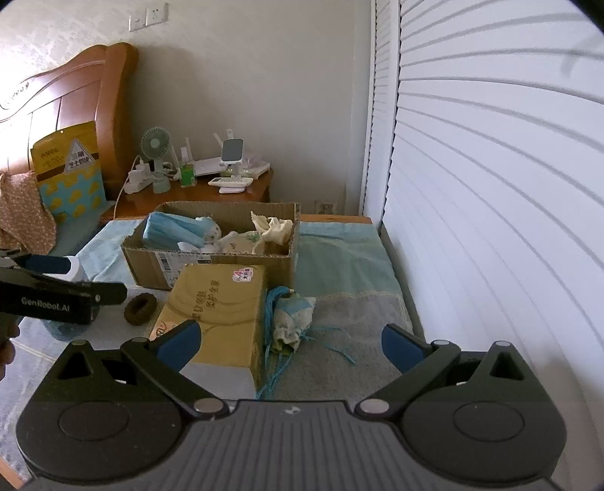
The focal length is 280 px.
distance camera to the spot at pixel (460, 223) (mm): 227
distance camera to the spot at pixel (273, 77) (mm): 814
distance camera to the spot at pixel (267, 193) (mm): 953
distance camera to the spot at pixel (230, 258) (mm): 306
